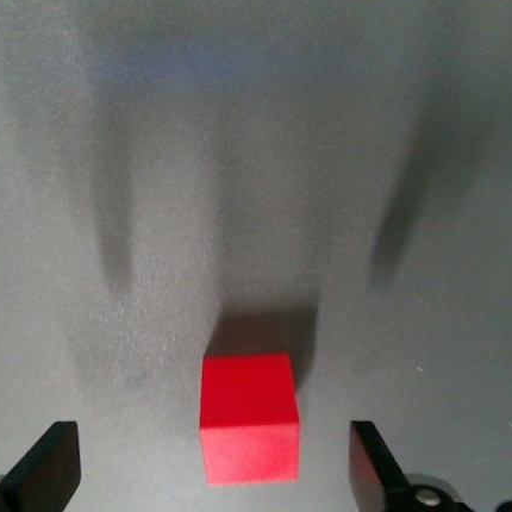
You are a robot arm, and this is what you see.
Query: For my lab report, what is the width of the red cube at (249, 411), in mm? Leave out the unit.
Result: 34
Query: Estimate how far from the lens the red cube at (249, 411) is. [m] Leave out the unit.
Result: 0.16
